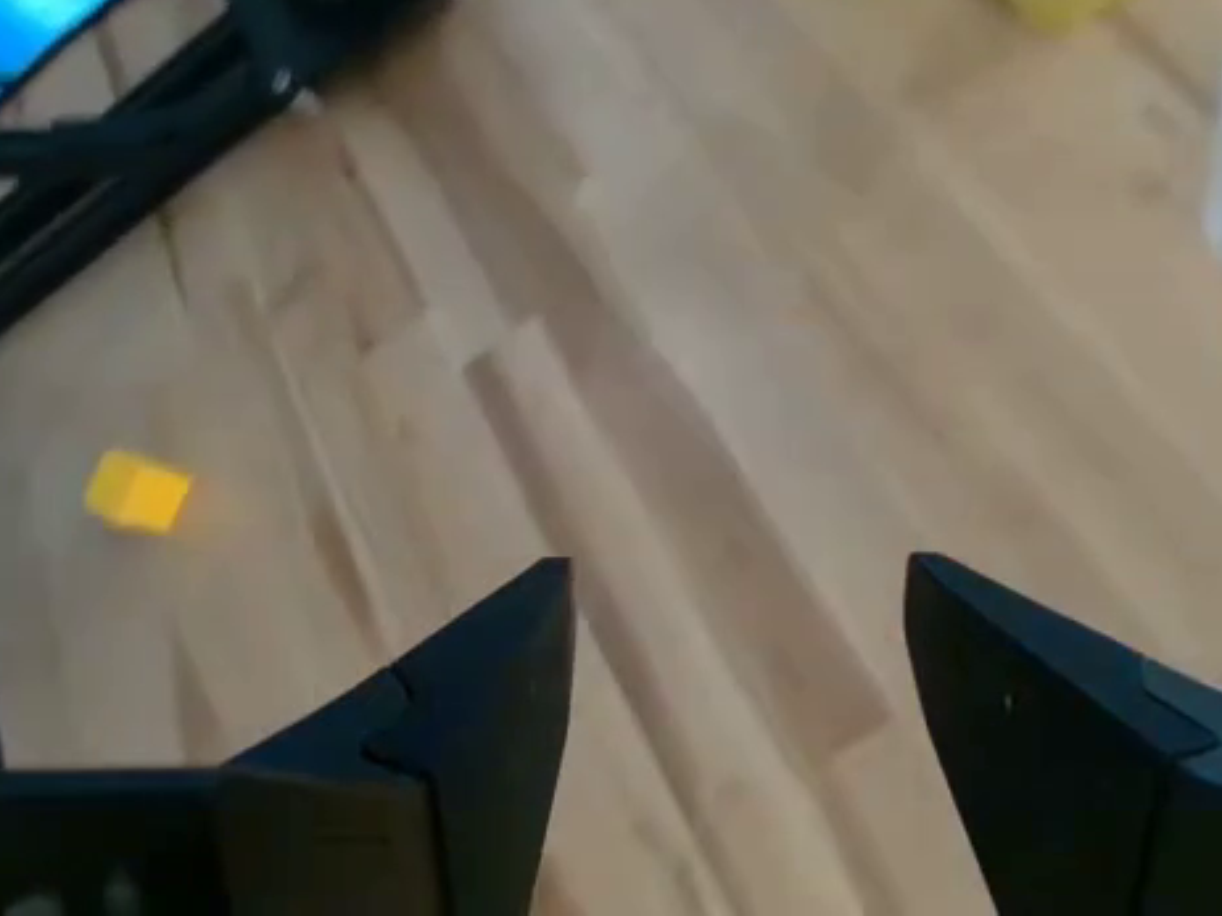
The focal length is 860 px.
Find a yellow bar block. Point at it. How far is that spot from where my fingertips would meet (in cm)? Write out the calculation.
Where the fingertips would meet: pixel (749, 589), depth ≈ 10.9 cm
Yellow bar block: pixel (138, 489), depth ≈ 41.9 cm
Forward = object depth - fingertip depth = 41.9 - 10.9 = 31.0 cm
Right of the fingertips ≈ -27.1 cm
Down from the fingertips ≈ 0.4 cm
Total distance = √(forward² + right² + down²) = √(31.0² + (-27.1)² + 0.4²) = 41.2 cm
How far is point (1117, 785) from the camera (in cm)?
6.3
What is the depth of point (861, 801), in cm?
30.2
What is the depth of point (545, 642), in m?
0.09
